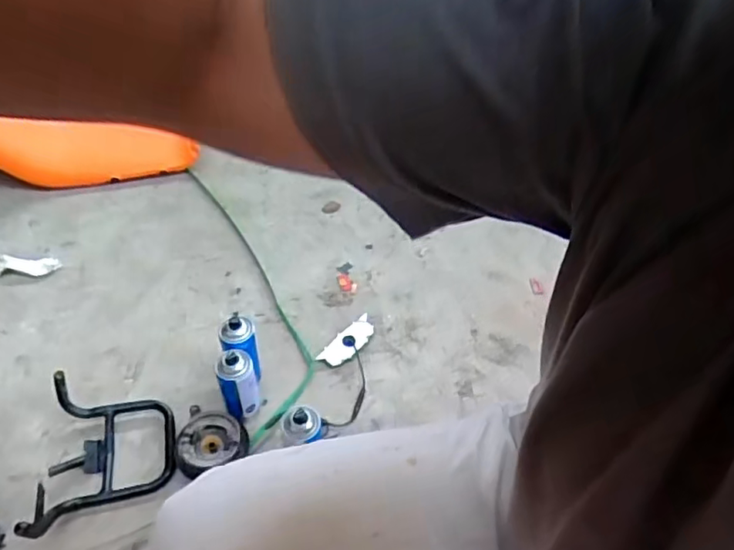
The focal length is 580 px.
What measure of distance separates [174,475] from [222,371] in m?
0.20

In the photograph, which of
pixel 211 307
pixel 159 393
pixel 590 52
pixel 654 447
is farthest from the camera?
pixel 211 307

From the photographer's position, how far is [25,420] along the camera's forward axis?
3.402ft

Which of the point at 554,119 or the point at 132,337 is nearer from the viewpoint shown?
the point at 554,119

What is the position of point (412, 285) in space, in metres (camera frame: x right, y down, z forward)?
(0.100, 0.023, 1.274)

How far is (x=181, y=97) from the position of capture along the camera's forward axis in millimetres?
218

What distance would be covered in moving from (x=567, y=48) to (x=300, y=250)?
1101 mm

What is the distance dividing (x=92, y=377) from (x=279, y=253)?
439mm

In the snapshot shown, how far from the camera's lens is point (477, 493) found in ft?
1.61

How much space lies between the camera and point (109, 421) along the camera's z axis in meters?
1.03

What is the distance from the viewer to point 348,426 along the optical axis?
1.09m

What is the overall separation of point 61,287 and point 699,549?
1.22 meters

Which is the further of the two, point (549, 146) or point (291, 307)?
point (291, 307)

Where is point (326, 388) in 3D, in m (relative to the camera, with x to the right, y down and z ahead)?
(-0.078, 0.219, 1.124)

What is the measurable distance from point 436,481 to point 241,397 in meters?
0.61

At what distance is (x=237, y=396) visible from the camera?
1.03 metres

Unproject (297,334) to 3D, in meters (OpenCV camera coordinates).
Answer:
(-0.138, 0.120, 1.170)

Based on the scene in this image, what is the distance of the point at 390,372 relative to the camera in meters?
1.15

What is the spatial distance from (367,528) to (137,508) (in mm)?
628

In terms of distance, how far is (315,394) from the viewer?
1.11m

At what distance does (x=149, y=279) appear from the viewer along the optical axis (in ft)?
3.91

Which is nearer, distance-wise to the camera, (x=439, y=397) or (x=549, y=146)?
(x=549, y=146)

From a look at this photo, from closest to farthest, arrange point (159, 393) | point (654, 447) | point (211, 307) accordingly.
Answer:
point (654, 447) → point (159, 393) → point (211, 307)
